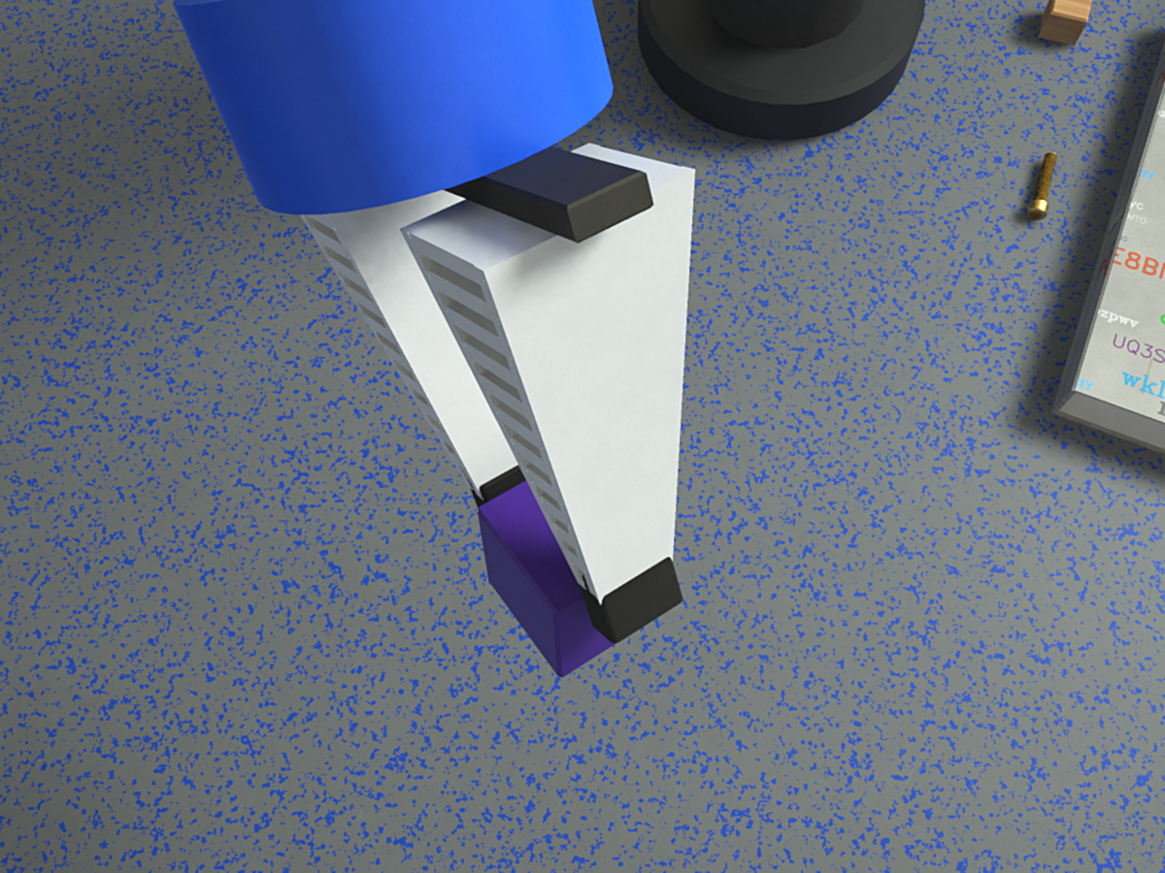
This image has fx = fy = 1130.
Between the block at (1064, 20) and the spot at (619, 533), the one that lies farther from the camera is the block at (1064, 20).
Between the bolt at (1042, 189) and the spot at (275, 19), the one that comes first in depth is the spot at (275, 19).
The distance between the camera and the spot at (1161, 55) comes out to 0.567 m.
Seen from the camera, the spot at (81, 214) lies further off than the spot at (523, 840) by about 0.112 m.
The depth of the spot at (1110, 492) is 0.484 m.
